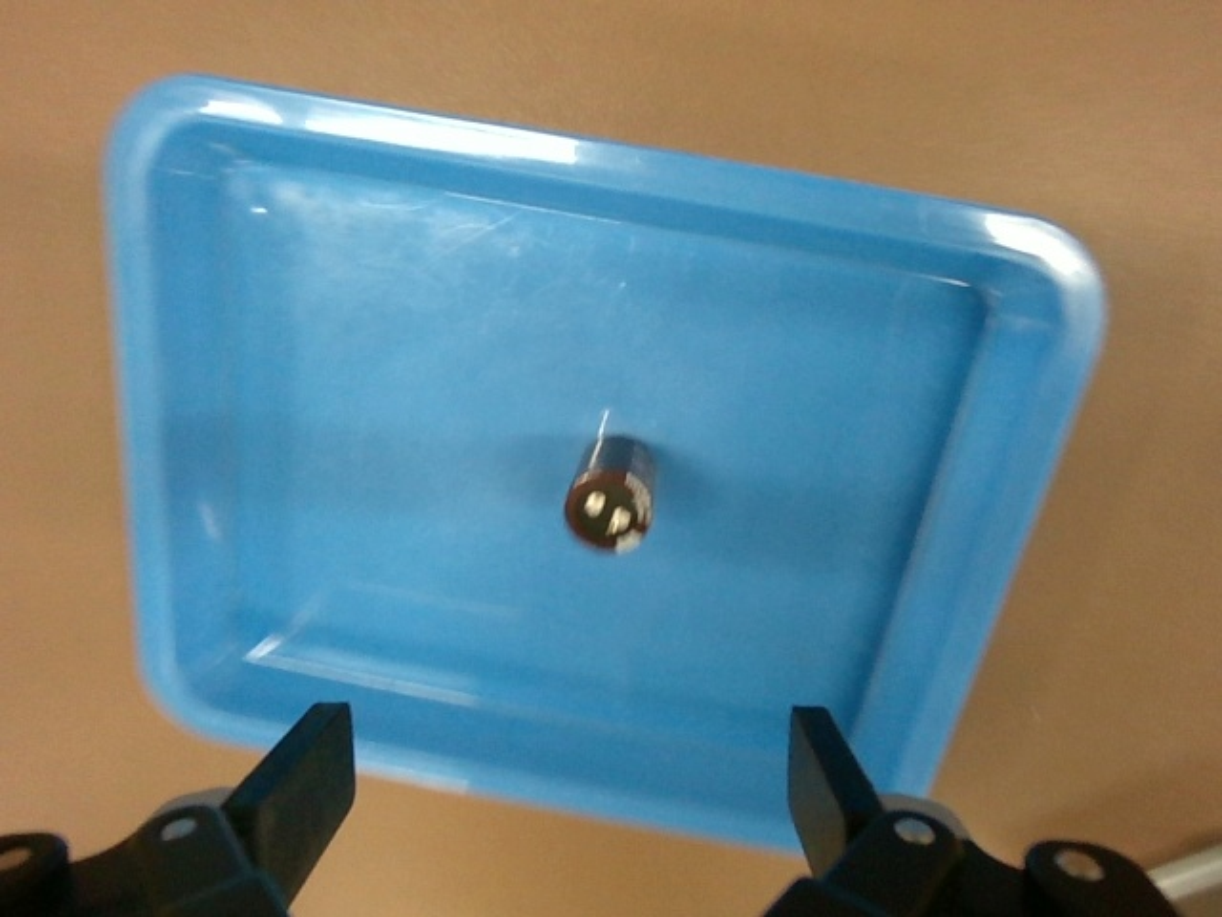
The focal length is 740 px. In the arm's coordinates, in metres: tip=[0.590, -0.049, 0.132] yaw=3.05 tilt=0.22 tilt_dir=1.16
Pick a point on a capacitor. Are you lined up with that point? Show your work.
Capacitor: pixel (608, 505)
Spot straight below the gripper: (616, 514)
Error right in the image ≈ 0.001 m
Error up in the image ≈ 0.023 m
Image right, in the arm's axes = (cos(yaw), sin(yaw)) = (cos(3.05), sin(3.05)) = (-0.996, 0.091)
Image up, in the arm's axes = (-sin(yaw), cos(yaw)) = (-0.091, -0.996)
Move = error right * image right + error up * image up = 0.001 * (-0.996, 0.091) + 0.023 * (-0.091, -0.996) = (-0.003, -0.023) m
New position = tip + move = (0.590, -0.049) + (-0.003, -0.023) = (0.587, -0.072) m
Length of the move = sqrt((-0.003)^2 + (-0.023)^2) = 0.023 m
Lined up (within 0.02 m)? 0.023 >= 0.02, so no
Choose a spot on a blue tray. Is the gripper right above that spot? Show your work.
Blue tray: pixel (388, 314)
Spot straight below the gripper: (616, 514)
Error right in the image ≈ -0.085 m
Error up in the image ≈ 0.082 m
Image right, in the arm's axes = (cos(yaw), sin(yaw)) = (cos(3.05), sin(3.05)) = (-0.996, 0.091)
Image up, in the arm's axes = (-sin(yaw), cos(yaw)) = (-0.091, -0.996)
Move = error right * image right + error up * image up = -0.085 * (-0.996, 0.091) + 0.082 * (-0.091, -0.996) = (0.077, -0.089) m
New position = tip + move = (0.590, -0.049) + (0.077, -0.089) = (0.667, -0.138) m
Length of the move = sqrt(0.077^2 + (-0.089)^2) = 0.118 m
Lined up (within 0.02 m)? 0.118 >= 0.02, so no
